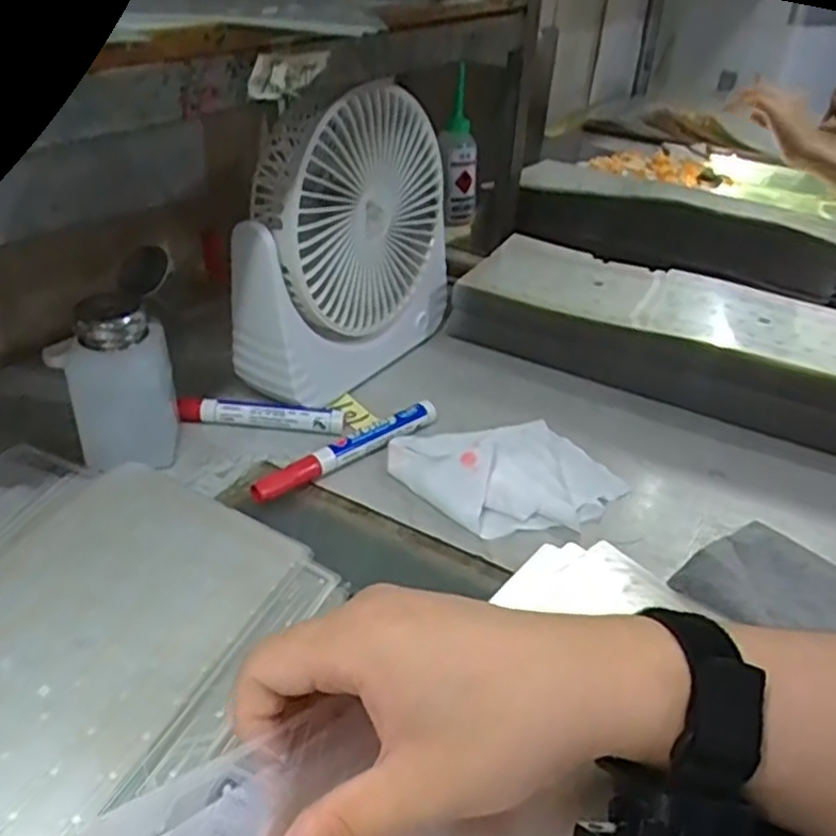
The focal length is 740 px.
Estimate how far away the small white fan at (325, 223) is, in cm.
52.2
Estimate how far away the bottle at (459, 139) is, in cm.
81.5
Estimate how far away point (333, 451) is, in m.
0.46
